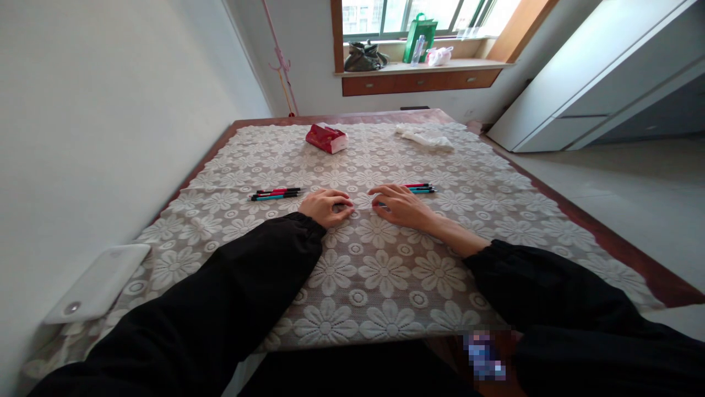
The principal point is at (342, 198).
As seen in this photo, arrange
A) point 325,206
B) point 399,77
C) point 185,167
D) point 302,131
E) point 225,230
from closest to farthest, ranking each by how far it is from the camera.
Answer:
point 325,206 < point 225,230 < point 185,167 < point 302,131 < point 399,77

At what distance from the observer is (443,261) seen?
314 millimetres

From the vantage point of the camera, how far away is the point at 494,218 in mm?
373

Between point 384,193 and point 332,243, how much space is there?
17.5cm

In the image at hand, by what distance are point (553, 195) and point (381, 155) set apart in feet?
1.468

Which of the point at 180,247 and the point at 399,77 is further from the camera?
the point at 399,77

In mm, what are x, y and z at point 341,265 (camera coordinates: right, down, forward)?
(-2, 164, 315)

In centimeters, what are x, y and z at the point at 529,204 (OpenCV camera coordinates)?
(43.7, 2.0, 39.8)

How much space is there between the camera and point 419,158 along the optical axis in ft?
1.745

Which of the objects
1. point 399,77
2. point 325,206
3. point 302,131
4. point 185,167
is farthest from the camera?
point 399,77

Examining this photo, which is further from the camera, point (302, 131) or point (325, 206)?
point (302, 131)

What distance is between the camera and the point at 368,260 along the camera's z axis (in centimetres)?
32.0

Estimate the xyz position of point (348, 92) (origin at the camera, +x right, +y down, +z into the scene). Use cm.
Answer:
(4.8, -124.5, 152.4)

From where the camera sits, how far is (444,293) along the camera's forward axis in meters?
0.279

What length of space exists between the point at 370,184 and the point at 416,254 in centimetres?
24.2

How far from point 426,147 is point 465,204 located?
11.61 inches

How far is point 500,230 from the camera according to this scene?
1.160 ft

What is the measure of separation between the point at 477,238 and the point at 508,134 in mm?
2049

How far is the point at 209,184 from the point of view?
47.9cm

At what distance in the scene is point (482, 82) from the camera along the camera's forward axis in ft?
4.722

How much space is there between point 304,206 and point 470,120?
236.9cm

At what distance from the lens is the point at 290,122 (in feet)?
2.517
